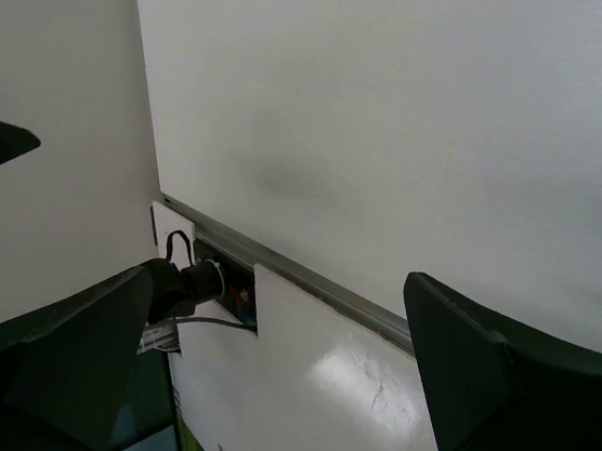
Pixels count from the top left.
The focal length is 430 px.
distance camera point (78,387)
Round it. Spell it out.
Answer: Four inches
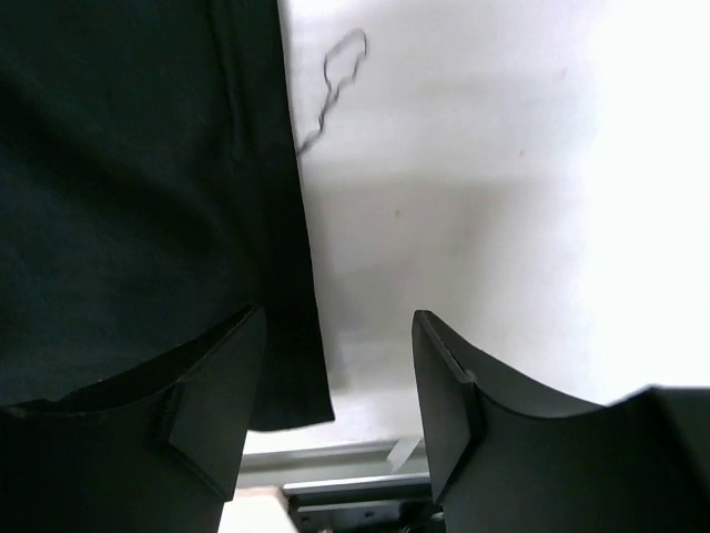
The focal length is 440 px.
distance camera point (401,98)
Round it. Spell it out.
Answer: Five inches
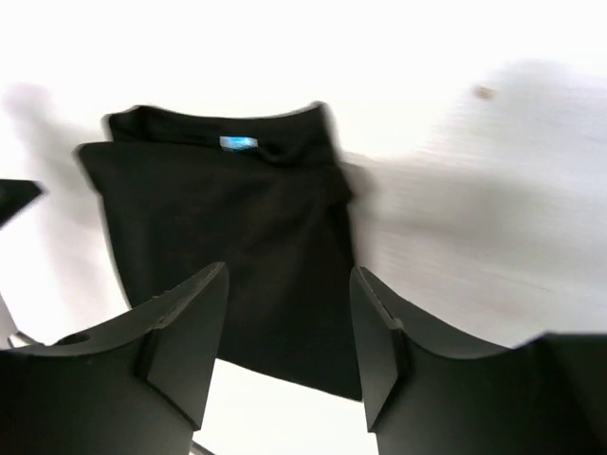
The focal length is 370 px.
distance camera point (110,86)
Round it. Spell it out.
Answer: Twelve inches
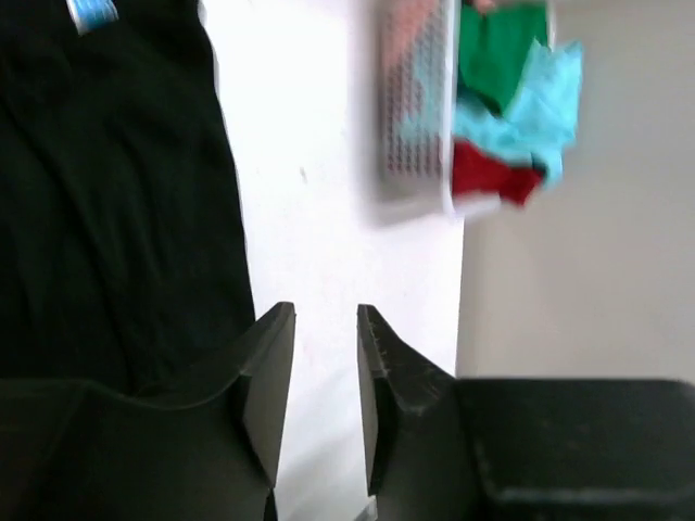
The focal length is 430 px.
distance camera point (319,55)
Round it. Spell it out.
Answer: Fifteen inches
